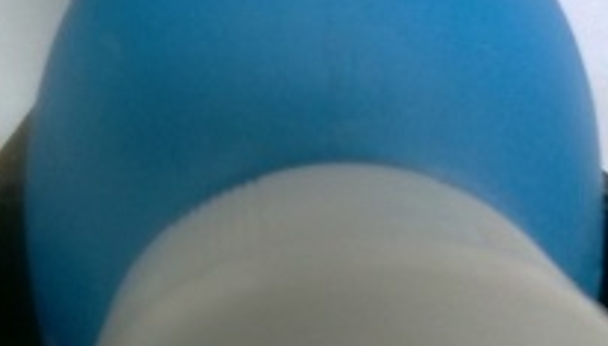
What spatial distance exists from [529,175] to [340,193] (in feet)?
0.097

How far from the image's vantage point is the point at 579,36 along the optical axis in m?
0.391

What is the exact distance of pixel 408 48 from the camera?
0.082 metres

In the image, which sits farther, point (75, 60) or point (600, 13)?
point (600, 13)

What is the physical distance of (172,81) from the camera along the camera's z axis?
80 mm

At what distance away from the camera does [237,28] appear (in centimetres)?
8.0

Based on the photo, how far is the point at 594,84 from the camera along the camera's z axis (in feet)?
1.324

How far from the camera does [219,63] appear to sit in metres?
0.079

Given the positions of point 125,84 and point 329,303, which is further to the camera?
point 125,84

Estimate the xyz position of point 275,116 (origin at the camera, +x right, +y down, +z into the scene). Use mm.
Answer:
(-4, -7, 78)

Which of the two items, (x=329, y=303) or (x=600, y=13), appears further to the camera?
(x=600, y=13)

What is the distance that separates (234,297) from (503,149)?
0.043 meters

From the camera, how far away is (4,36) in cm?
36.7

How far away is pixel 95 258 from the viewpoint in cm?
8.2

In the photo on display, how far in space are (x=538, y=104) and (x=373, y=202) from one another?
0.032 meters

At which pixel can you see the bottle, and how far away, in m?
[320,54], 0.079 m

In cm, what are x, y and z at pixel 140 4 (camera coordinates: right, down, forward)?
(-2.2, -2.2, 8.2)

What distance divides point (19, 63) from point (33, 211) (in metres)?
0.327
